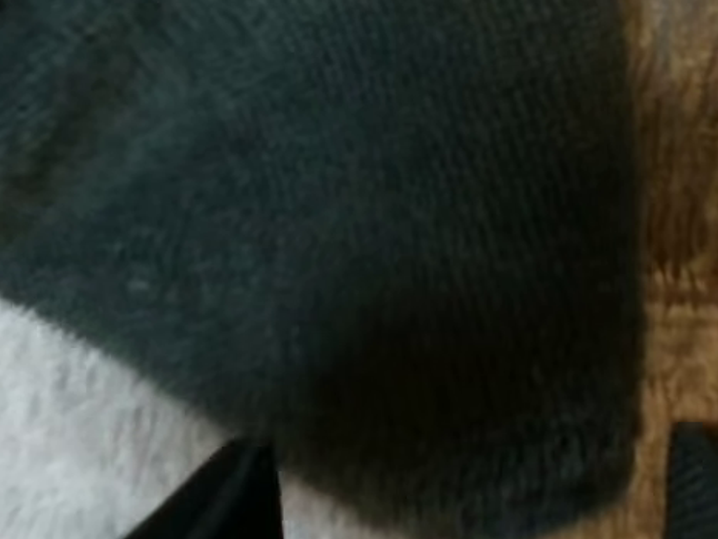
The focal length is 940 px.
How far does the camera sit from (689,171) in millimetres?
127

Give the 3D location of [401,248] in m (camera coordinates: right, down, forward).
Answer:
(0.006, -0.003, 0.133)

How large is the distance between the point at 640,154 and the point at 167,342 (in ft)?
0.24

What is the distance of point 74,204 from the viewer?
14.9 cm

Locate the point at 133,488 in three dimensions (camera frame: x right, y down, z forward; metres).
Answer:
(-0.033, 0.032, 0.140)

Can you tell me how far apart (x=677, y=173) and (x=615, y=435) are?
0.122 ft

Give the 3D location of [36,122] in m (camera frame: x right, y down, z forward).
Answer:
(-0.049, -0.023, 0.149)

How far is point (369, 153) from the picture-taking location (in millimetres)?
134

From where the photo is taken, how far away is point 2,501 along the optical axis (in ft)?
0.49

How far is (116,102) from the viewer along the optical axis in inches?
5.80

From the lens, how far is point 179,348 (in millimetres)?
142

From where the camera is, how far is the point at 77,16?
148 mm

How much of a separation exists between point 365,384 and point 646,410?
0.04 metres

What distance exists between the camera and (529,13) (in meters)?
0.13

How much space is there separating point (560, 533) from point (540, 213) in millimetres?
45

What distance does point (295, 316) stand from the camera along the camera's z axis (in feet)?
0.45
